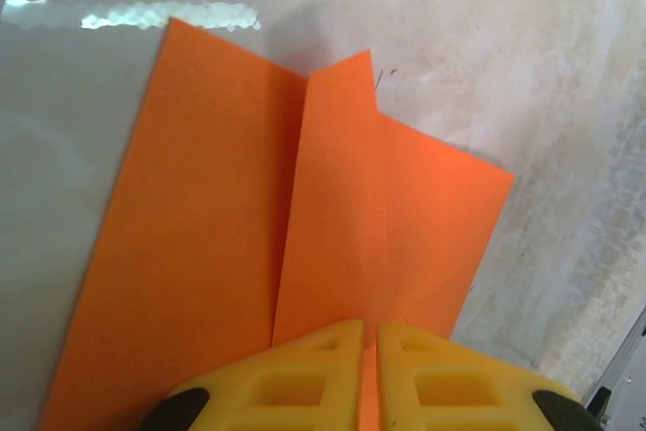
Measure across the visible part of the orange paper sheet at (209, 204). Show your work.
Physical size ≈ 5.1 cm
Edge pixels: (144, 415), (256, 56)
Apparent size = √((256 − 144)² + (415 − 56)²) = 376 px
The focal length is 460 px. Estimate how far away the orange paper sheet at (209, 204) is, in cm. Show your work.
Distance from the camera = focal length × physical size / apparent size = 460 × 5.1 / 376 = 6.2 cm
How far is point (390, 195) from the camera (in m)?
0.09
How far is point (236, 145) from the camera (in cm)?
5.9
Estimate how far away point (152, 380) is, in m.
0.06
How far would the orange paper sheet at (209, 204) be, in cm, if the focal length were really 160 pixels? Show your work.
Distance from the camera = focal length × physical size / apparent size = 160 × 5.1 / 376 = 2.2 cm
